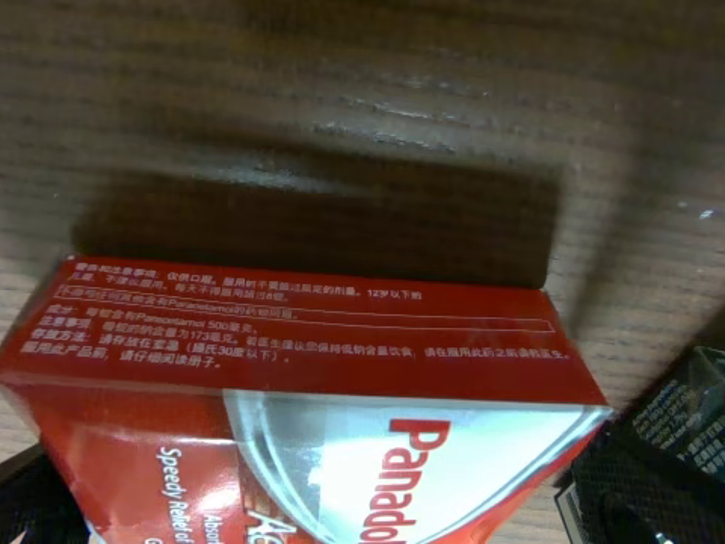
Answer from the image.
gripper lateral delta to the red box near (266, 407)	7 mm left
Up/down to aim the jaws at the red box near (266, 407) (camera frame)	up
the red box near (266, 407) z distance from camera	64 mm
